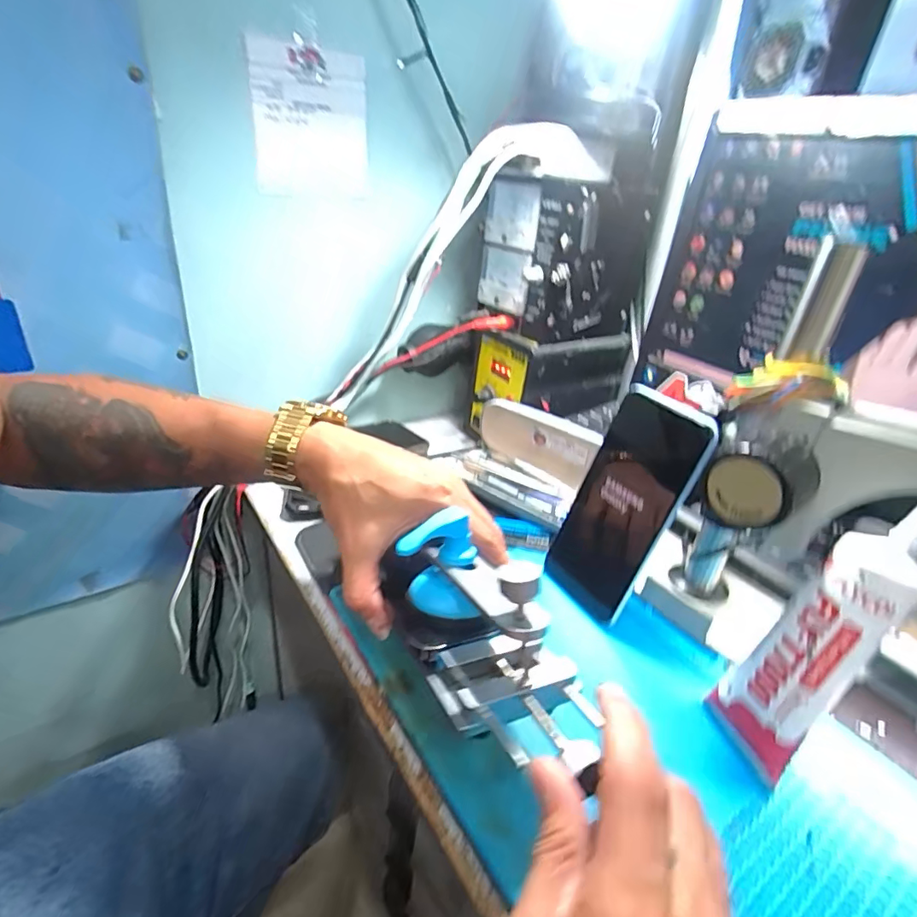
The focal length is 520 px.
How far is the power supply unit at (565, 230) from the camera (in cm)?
54.7
